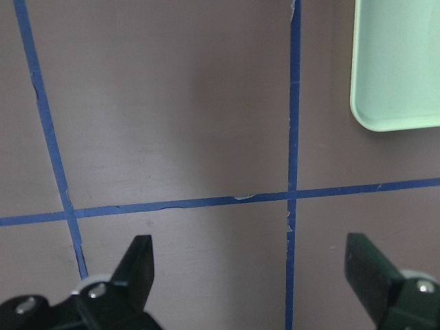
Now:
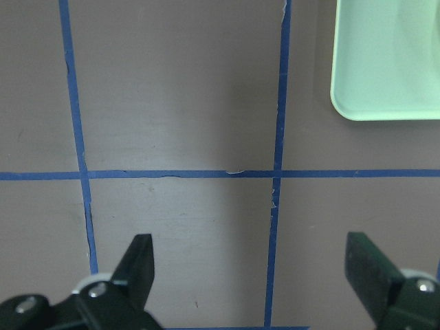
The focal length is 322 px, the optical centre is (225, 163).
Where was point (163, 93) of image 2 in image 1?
[155, 115]
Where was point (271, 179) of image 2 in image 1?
[285, 201]
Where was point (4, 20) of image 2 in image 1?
out of view
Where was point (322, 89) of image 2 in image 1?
[340, 97]
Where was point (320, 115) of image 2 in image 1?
[338, 127]
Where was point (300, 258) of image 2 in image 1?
[320, 280]
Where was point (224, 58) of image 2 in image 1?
[225, 68]
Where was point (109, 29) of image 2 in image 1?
[83, 43]
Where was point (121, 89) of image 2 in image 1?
[104, 114]
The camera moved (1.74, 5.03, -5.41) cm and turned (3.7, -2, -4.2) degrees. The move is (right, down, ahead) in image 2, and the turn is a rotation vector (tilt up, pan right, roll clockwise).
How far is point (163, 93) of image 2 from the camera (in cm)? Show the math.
In image 1: (155, 115)
Lens distortion: small
With the camera's turn undone = (155, 115) rotated by (-3.7, 2, 4.2) degrees = (170, 132)
Shift in y = 132 − 93 = 39 px
Pixels from centre = 132 − 163 = -31 px
Depth = (focal length × move down − pixels from centre × move ahead) ÷ shift = (322 × 5.03 − (-31) × (-5.41)) ÷ 39 = (1619.66 − 167.71) ÷ 39 = 1451.95 ÷ 39 = 37.2 cm
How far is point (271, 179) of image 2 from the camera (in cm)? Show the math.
In image 1: (285, 201)
Lens distortion: small
With the camera's turn undone = (285, 201) rotated by (-3.7, 2, 4.2) degrees = (294, 227)
Shift in y = 227 − 179 = 48 px
Pixels from centre = 227 − 163 = 64 px
Depth = (focal length × move down − pixels from centre × move ahead) ÷ shift = (322 × 5.03 − 64 × (-5.41)) ÷ 48 = (1619.66 − (-346.24)) ÷ 48 = 1965.9 ÷ 48 = 41.0 cm
